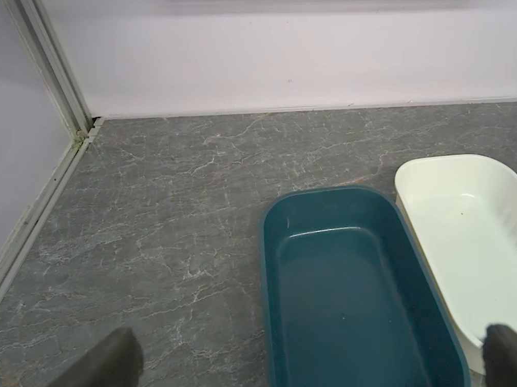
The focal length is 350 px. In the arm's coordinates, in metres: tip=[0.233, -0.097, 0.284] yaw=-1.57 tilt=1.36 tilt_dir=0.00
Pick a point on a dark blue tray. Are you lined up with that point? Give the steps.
Dark blue tray: pixel (367, 373)
Where the gripper would land if lowered straight down: below the image
Gap right in the image ≈ 0.072 m
Gap up in the image ≈ 0.094 m
Image right, in the arm's axes = (cos(yaw), sin(yaw)) = (cos(-1.57), sin(-1.57)) = (0.001, -1.000)
Image up, in the arm's axes = (-sin(yaw), cos(yaw)) = (1.000, 0.001)
Move = gap right · image right + gap up · image up = 0.072 · (0.001, -1.000) + 0.094 · (1.000, 0.001) = (0.094, -0.072) m
Goal = tip + move = (0.233, -0.097) + (0.094, -0.072) = (0.327, -0.169) m
Length of the move = √(0.094² + (-0.072)²) = 0.118 m
Lined up (within 0.02 m)? 0.118 ≥ 0.02, so no
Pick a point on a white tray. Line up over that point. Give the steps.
White tray: pixel (511, 271)
Where the gripper would land if lowered straight down: below the image
Gap right in the image ≈ 0.262 m
Gap up in the image ≈ 0.199 m
Image right, in the arm's axes = (cos(yaw), sin(yaw)) = (cos(-1.57), sin(-1.57)) = (0.001, -1.000)
Image up, in the arm's axes = (-sin(yaw), cos(yaw)) = (1.000, 0.001)
Move = gap right · image right + gap up · image up = 0.262 · (0.001, -1.000) + 0.199 · (1.000, 0.001) = (0.199, -0.262) m
Goal = tip + move = (0.233, -0.097) + (0.199, -0.262) = (0.432, -0.359) m
Length of the move = √(0.199² + (-0.262)²) = 0.329 m
Lined up already (within 0.02 m)? 0.329 ≥ 0.02, so no
